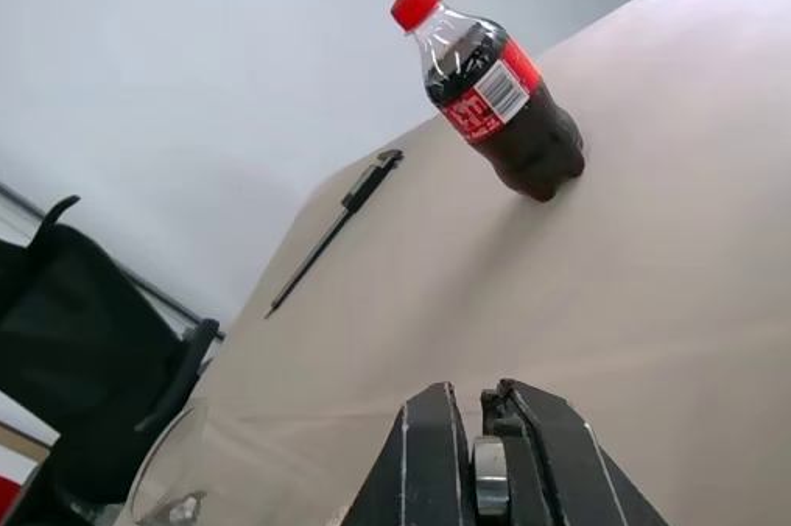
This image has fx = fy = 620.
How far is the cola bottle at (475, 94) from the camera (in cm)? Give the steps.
Physical size ≈ 5.6 cm
Edge pixels: (447, 118), (524, 55)
Size in pixels = sqrt((524 - 447)^2 + (118 - 55)^2) = 99 px
Distance from the camera = focal length * physical size / size in pixels = 620 * 5.6 / 99 = 35.1 cm
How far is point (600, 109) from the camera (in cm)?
42.3
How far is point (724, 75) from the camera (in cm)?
34.5
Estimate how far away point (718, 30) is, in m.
0.375
